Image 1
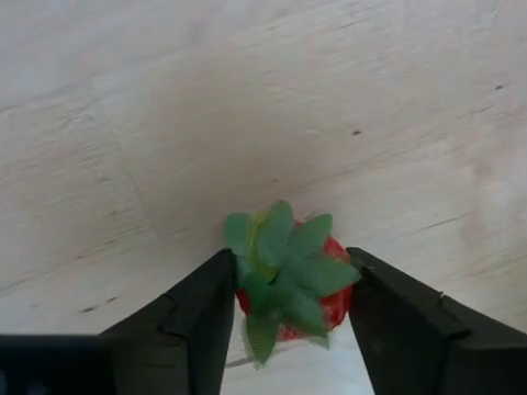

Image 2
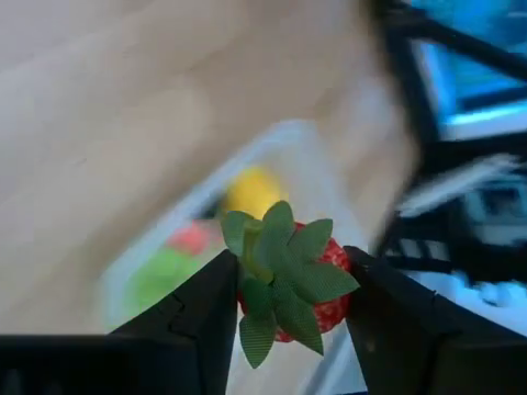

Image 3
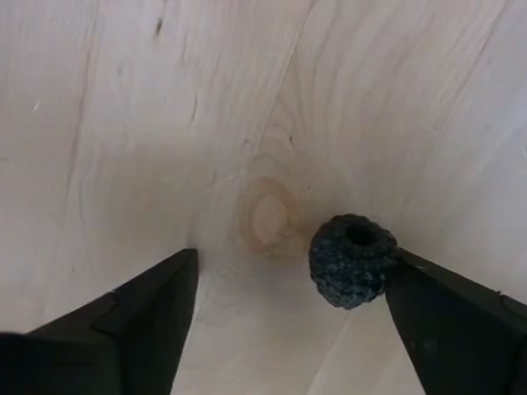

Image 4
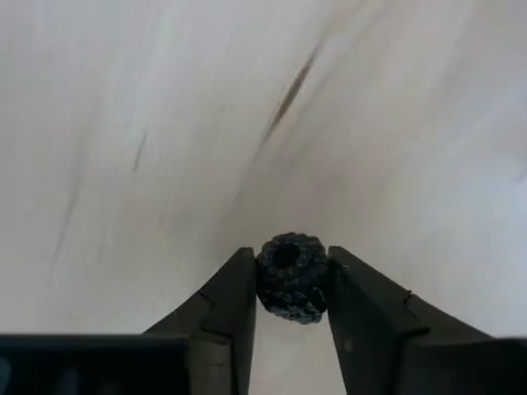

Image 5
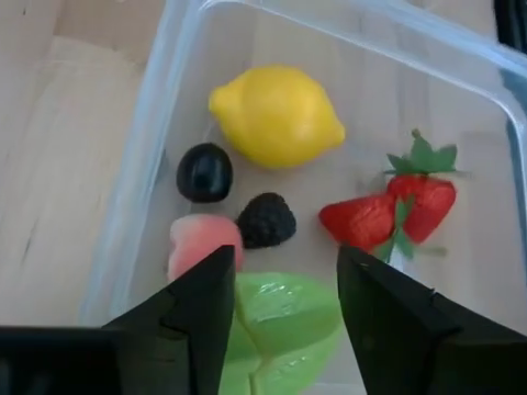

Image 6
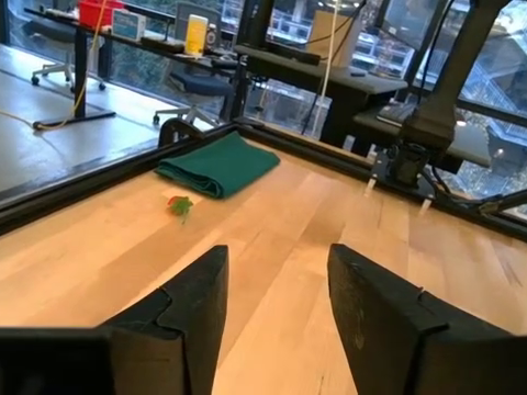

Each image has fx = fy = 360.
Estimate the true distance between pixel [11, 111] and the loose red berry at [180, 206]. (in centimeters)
296.1 centimeters

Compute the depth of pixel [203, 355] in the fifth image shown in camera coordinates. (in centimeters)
7.1 centimeters

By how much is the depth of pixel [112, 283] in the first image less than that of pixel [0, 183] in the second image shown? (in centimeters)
6.6 centimeters

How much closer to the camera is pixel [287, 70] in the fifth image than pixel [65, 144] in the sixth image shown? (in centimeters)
227.3 centimeters

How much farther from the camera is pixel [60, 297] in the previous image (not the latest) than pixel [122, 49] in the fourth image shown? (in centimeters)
3.0 centimeters

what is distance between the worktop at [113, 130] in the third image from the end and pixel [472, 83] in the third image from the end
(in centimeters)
11.8 centimeters

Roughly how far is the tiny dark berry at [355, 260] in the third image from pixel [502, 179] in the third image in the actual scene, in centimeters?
5.3 centimeters

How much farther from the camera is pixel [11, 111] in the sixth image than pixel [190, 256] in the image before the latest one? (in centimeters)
252.0 centimeters

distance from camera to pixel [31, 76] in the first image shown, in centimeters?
8.4 centimeters

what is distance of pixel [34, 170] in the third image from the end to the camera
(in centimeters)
10.8 centimeters

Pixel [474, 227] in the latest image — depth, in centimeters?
65.8 centimeters

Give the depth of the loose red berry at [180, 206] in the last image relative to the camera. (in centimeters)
43.6 centimeters

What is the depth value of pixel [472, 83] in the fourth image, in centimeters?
12.1 centimeters

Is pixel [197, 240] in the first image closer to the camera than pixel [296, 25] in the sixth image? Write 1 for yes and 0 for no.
1

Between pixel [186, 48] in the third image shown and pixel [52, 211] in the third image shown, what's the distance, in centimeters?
5.8 centimeters

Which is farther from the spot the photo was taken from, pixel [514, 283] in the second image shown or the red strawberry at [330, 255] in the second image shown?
Pixel [514, 283] in the second image shown

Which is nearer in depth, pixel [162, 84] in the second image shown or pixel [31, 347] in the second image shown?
Pixel [31, 347] in the second image shown

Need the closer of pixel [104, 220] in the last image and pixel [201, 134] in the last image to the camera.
Pixel [104, 220] in the last image

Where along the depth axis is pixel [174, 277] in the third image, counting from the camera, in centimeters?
8.4 centimeters

